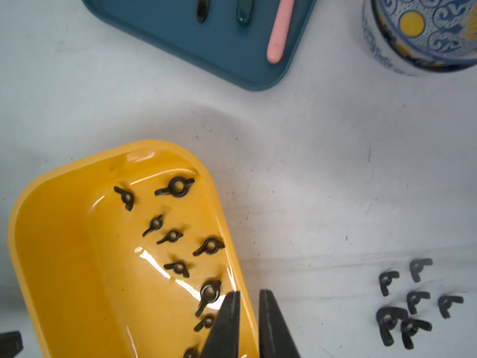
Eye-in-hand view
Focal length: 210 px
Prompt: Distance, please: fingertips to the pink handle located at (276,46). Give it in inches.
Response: It's 8.1 in.

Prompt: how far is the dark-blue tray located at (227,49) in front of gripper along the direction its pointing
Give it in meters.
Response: That'd be 0.187 m.

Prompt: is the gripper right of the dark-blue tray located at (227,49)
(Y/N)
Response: Y.

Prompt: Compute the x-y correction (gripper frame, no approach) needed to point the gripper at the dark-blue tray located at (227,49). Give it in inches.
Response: It's 1.1 in to the left and 4.3 in up.

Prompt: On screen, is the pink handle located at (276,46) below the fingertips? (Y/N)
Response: N.

